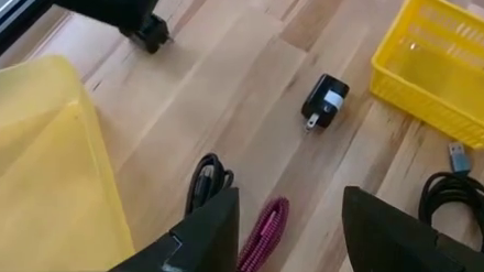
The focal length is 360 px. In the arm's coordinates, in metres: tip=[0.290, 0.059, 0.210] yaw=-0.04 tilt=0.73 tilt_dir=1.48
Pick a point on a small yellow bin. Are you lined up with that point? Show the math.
Small yellow bin: pixel (462, 74)
Where the gripper would land if lowered vertically: (266, 258)
Offset right in the picture: about 0.224 m
Offset up in the picture: about 0.202 m
Picture right, in the arm's axes = (cos(yaw), sin(yaw)) = (cos(-0.04), sin(-0.04)) = (0.999, -0.040)
Picture up, in the arm's axes = (-sin(yaw), cos(yaw)) = (0.040, 0.999)
Move = offset right * picture right + offset up * picture up = 0.224 * (0.999, -0.040) + 0.202 * (0.040, 0.999) = (0.232, 0.193) m
Target = tip + move = (0.290, 0.059) + (0.232, 0.193) = (0.522, 0.252) m
Length of the move = sqrt(0.232^2 + 0.193^2) = 0.302 m
Lined up (within 0.02 m)? 0.302 >= 0.02, so no
